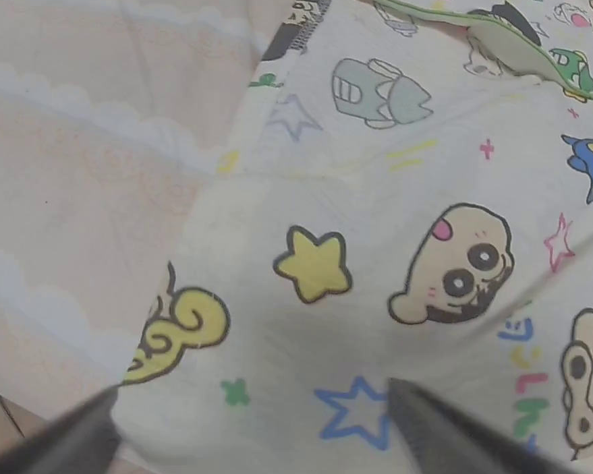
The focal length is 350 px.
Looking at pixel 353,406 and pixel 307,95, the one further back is pixel 307,95.
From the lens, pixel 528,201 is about 126 millimeters away.
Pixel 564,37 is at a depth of 191 millimeters.
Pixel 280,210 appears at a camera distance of 115 millimeters.
